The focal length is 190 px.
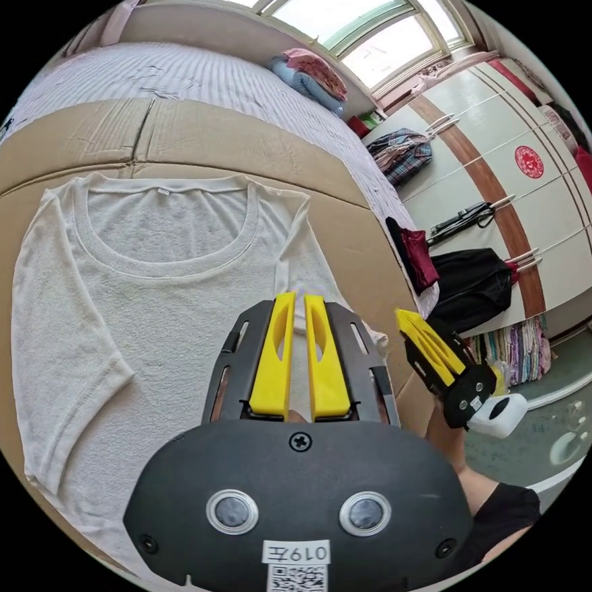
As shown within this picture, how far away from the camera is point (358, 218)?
58.2 cm

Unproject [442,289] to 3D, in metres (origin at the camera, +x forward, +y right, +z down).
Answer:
(1.600, 1.496, -0.061)

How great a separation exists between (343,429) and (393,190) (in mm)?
1665

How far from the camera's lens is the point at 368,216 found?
65.2cm

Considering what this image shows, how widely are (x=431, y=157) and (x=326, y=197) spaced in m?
2.085

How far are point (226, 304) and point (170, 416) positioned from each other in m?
0.148

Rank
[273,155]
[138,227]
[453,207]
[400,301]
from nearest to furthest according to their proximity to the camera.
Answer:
[138,227] → [273,155] → [400,301] → [453,207]

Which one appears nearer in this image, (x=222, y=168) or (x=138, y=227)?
(x=138, y=227)

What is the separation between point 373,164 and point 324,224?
1282 mm

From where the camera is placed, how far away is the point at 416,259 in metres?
0.734

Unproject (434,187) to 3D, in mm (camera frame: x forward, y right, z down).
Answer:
(1585, 1558, -1209)

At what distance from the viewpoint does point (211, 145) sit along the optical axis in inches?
11.78

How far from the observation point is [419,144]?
1.424 metres

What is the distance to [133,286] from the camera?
0.163m

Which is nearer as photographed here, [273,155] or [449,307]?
[273,155]

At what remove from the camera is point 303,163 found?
49.2cm

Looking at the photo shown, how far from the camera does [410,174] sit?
1.642 meters

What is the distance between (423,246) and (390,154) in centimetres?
153.7

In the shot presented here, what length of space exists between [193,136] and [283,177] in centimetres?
23.0

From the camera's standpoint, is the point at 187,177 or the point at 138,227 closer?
the point at 138,227

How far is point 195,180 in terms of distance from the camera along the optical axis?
0.824 ft

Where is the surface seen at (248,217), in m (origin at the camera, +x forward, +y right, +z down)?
(0.293, -0.079, -0.130)

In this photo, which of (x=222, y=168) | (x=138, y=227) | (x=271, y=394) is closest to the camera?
(x=271, y=394)
